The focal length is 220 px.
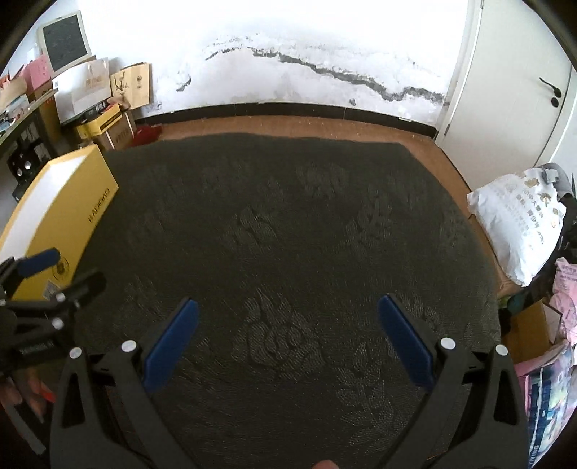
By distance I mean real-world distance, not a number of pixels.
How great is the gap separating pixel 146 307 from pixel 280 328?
0.16m

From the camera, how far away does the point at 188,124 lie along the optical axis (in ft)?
4.53

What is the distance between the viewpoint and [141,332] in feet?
0.64

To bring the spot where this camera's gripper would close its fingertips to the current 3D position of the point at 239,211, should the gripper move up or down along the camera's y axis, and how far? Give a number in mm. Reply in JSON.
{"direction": "up", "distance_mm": 72}

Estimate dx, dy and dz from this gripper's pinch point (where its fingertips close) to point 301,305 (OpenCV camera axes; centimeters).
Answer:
(1.1, 3.7, 9.9)

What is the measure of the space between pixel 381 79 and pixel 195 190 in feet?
5.00

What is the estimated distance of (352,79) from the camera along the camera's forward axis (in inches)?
46.49

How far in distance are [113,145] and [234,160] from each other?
52.93 inches

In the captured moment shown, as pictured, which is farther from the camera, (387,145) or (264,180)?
(387,145)

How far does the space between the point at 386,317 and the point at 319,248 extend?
0.18m

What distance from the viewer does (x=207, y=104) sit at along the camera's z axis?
133.0 centimetres

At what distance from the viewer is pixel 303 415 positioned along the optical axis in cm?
15.9

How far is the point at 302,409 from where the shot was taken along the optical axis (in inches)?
6.42

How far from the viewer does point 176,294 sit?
0.23 m

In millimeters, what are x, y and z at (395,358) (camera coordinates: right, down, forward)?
(114, 130, 192)

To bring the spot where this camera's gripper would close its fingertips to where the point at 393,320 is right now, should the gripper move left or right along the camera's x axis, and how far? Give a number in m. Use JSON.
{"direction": "right", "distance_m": 0.048}

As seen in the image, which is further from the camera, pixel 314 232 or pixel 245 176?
pixel 245 176

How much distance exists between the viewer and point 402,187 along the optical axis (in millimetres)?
350

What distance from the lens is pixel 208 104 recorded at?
1.33 m

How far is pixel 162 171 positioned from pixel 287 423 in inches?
17.15

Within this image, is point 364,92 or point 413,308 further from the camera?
point 364,92

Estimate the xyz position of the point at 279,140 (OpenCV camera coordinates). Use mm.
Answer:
(-20, -192, 414)

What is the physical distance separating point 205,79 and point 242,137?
125.2 cm

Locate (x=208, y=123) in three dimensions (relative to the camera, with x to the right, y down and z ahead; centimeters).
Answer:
(-58.8, -81.8, 137.3)

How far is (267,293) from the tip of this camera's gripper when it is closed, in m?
0.11

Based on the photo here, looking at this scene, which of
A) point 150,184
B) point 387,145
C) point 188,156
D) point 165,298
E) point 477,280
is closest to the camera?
point 165,298

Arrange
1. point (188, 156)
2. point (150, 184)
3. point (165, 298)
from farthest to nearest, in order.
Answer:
1. point (188, 156)
2. point (150, 184)
3. point (165, 298)
